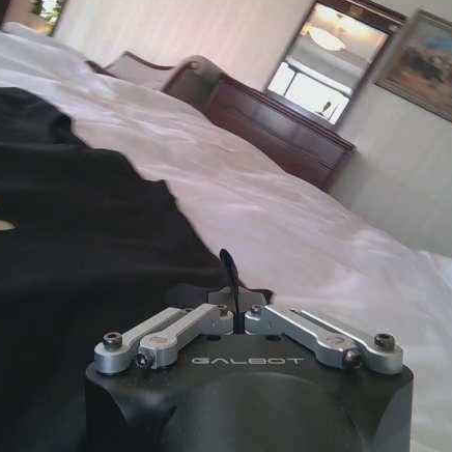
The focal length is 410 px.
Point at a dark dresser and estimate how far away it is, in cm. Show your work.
Location: (305, 148)
Opposite edges: (211, 98), (339, 167)
Span in the image = √((339 - 211)² + (167 - 98)²) = 145 px
Real span ≈ 110.0 cm
Distance from the camera = focal length · real span / span in the image = 410 · 110.0 / 145 = 311.0 cm
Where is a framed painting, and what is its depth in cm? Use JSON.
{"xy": [448, 68], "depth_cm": 295.3}
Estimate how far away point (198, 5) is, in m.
3.607
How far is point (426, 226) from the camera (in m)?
3.084
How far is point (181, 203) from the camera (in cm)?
46.6
